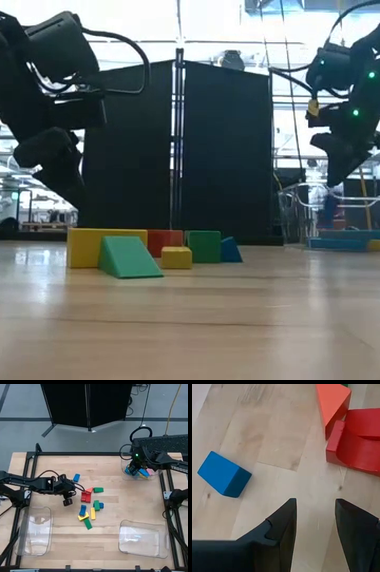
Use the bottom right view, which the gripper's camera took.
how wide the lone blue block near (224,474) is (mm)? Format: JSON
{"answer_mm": 30}
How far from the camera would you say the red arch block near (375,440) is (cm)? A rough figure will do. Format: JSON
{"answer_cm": 15}
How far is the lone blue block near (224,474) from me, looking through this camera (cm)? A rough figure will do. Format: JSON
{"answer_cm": 16}
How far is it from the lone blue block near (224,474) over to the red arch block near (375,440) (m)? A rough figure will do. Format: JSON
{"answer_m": 0.14}
